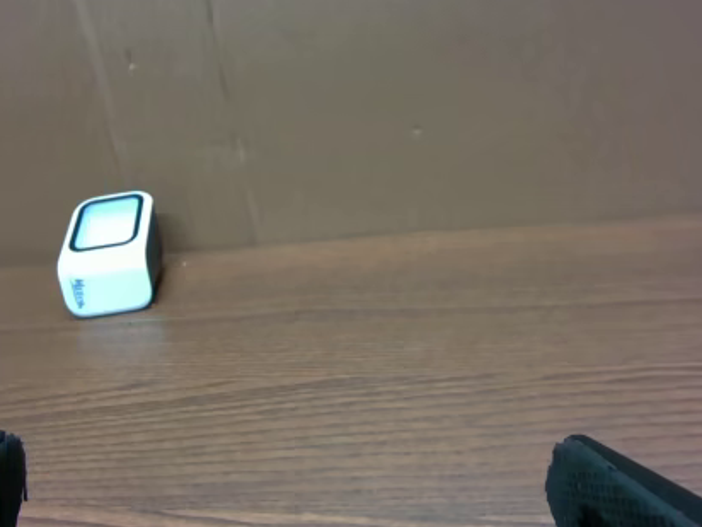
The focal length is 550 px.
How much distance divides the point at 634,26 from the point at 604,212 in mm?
184

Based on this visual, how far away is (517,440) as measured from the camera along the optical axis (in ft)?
1.143

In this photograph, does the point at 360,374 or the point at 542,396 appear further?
the point at 360,374

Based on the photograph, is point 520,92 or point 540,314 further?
point 520,92

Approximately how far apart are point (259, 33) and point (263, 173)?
148mm

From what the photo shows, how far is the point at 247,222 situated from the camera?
25.46 inches

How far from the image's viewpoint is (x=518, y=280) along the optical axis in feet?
1.711

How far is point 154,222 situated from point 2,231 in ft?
0.843

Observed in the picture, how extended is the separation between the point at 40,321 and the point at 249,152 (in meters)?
0.287

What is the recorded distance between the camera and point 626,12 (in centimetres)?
53.6

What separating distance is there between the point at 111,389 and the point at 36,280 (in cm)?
29.1

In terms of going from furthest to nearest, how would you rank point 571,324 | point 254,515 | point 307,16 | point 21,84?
point 21,84 → point 307,16 → point 571,324 → point 254,515

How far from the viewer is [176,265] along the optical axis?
63.1cm

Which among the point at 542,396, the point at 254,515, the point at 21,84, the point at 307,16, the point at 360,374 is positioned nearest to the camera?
the point at 254,515

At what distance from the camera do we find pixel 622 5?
534 mm

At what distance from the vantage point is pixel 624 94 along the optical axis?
568 millimetres

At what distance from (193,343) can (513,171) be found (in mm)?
375

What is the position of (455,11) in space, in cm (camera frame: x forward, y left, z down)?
(54.0, -9.9, -24.2)

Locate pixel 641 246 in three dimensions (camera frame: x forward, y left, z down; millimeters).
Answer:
(560, -276, -16)

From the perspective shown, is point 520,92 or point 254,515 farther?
point 520,92

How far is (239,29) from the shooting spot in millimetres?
554

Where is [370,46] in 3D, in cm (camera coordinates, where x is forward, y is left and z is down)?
(55.7, -1.8, -21.7)

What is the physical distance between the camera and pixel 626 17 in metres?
0.538
